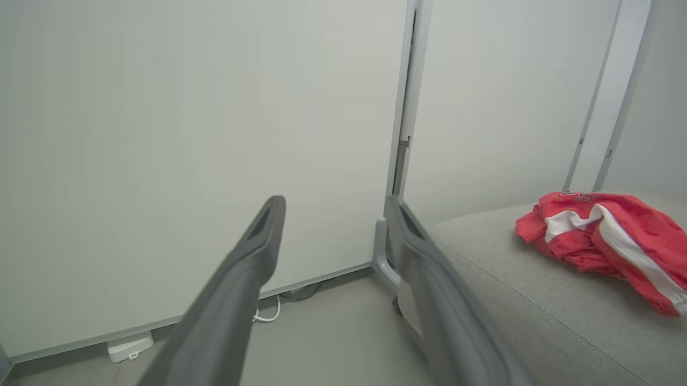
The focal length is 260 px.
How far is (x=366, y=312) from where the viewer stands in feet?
2.60

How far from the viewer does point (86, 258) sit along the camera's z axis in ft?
1.69

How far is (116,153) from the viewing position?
0.49 metres

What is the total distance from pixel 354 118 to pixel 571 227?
50.7cm

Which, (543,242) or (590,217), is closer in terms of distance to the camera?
(590,217)

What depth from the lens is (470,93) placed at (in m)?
0.85

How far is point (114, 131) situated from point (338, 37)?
50.1 centimetres

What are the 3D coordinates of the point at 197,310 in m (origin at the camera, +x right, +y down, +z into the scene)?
(-0.034, 0.030, 0.061)

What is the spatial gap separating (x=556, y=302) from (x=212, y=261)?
68.7 centimetres

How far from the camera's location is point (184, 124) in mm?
525

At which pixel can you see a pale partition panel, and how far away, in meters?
(188, 134), 0.534 meters

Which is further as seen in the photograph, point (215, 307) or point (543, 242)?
point (543, 242)

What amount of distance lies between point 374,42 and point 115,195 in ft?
2.20

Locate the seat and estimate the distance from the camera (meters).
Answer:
[536, 299], 0.386 meters

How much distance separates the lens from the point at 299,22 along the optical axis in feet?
1.84

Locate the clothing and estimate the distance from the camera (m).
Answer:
(600, 235), 0.373 m

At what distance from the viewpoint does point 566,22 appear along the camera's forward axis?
3.069 feet

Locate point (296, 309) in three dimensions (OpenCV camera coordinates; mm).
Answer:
(-144, 377, 793)

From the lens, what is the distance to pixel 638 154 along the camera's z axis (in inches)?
40.03

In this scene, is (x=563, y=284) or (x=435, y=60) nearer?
(x=563, y=284)
